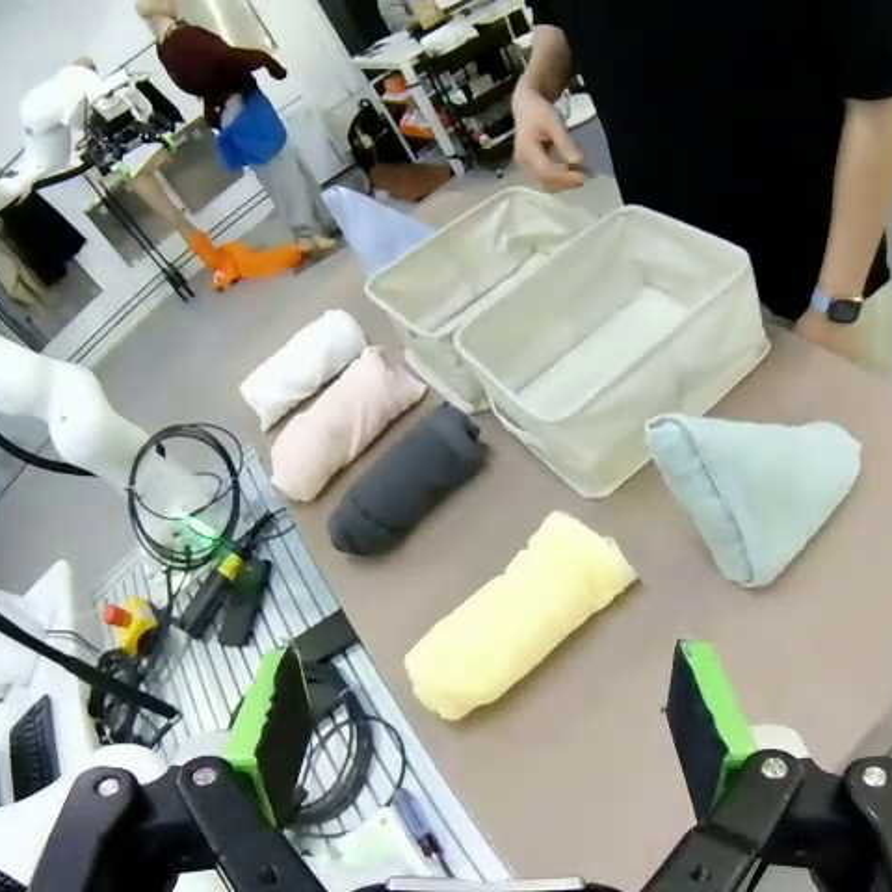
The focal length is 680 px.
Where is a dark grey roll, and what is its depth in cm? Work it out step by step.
Pixel: (439, 456)
Endpoints: (337, 549), (472, 424)
Span in pixels = sqrt((472 - 337)^2 + (549 - 424)^2) = 184 px
Real span ≈ 21.2 cm
Distance = focal length * real span / span in pixels = 680 * 21.2 / 184 = 78.3 cm
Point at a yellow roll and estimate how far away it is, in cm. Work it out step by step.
Pixel: (571, 571)
Endpoints: (426, 707), (601, 538)
Span in pixels = sqrt((601 - 426)^2 + (707 - 538)^2) = 243 px
Real span ≈ 22.0 cm
Distance = focal length * real span / span in pixels = 680 * 22.0 / 243 = 61.6 cm
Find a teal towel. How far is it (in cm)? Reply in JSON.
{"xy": [760, 487], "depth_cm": 50.5}
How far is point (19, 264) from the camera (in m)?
3.245
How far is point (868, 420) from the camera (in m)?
0.615
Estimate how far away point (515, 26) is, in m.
2.979
